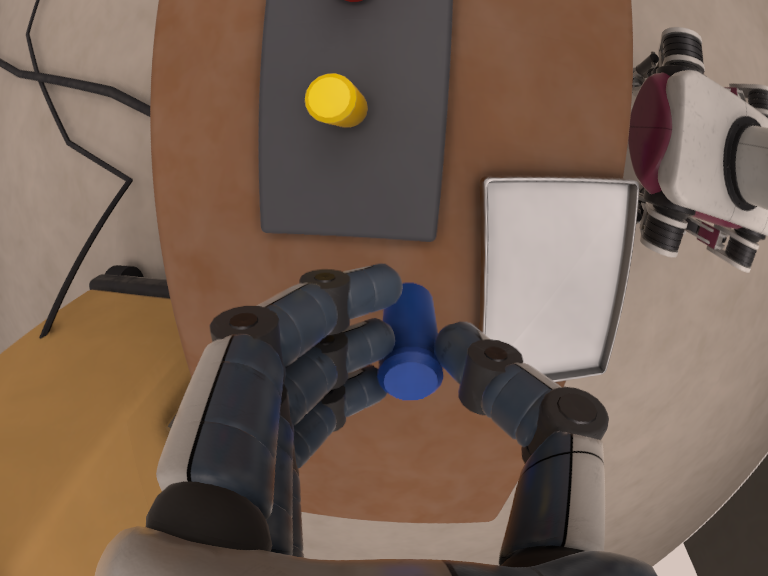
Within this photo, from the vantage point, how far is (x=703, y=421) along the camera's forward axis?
4.607 ft

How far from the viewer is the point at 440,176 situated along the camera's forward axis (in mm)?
220

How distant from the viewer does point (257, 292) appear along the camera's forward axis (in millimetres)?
273

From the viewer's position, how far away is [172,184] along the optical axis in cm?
23.7

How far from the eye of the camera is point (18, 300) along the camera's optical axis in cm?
132.1

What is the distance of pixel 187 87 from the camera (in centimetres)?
20.4

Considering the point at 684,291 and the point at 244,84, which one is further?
the point at 684,291

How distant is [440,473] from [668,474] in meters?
2.643

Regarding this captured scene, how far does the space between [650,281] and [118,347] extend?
5.812 ft

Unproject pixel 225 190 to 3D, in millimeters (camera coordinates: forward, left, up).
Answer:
(238, 122, 75)

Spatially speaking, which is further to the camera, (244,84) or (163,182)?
(163,182)

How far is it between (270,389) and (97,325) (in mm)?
1061

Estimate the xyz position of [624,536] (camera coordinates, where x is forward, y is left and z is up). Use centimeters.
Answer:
(205.2, -226.1, -233.6)

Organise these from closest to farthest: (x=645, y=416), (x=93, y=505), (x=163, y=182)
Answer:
(x=163, y=182) → (x=93, y=505) → (x=645, y=416)

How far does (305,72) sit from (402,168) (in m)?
0.094

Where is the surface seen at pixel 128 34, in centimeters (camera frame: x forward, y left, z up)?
(77.5, 95.7, 94.9)

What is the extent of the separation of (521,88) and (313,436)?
241 mm

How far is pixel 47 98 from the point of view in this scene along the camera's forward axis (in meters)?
0.798

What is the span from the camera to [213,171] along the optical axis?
232mm

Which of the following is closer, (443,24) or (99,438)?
(443,24)

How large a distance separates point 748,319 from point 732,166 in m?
1.571

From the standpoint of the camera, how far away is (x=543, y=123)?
20.6cm

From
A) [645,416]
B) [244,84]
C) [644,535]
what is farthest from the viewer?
[644,535]
